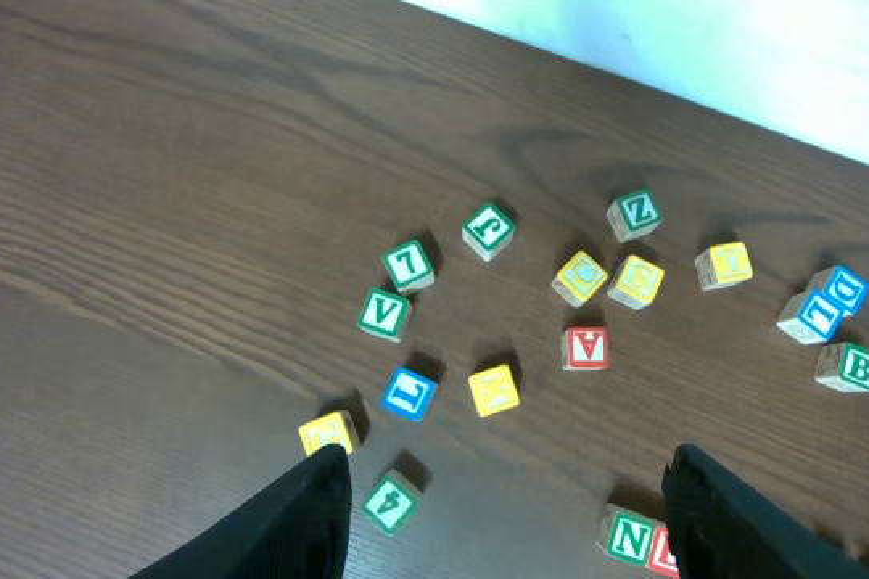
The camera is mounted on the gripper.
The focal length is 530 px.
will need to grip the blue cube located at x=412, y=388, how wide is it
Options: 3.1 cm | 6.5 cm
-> 3.1 cm
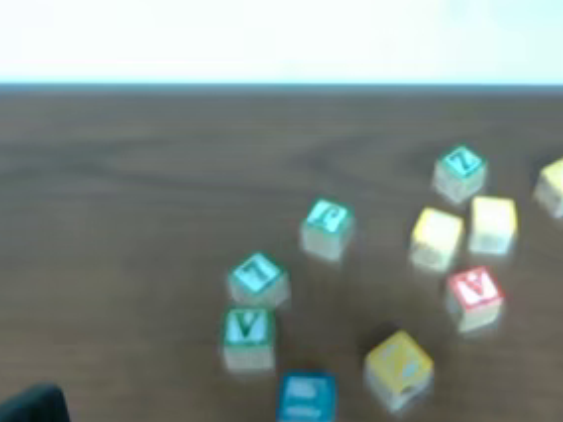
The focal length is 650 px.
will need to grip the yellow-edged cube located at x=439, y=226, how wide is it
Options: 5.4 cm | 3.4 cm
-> 3.4 cm
